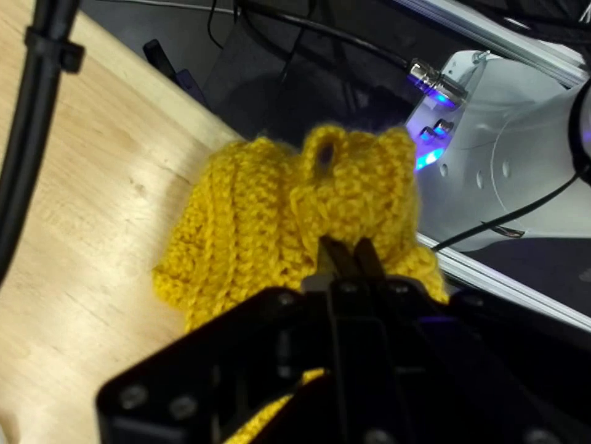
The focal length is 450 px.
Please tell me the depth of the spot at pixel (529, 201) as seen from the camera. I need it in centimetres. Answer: 34.6 centimetres
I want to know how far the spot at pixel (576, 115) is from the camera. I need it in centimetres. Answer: 27.7 centimetres
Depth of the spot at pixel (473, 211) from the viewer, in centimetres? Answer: 41.5 centimetres
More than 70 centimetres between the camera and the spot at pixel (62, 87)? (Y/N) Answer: N
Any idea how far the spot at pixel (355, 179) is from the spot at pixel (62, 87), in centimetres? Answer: 21.7 centimetres
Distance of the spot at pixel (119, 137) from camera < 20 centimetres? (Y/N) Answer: N
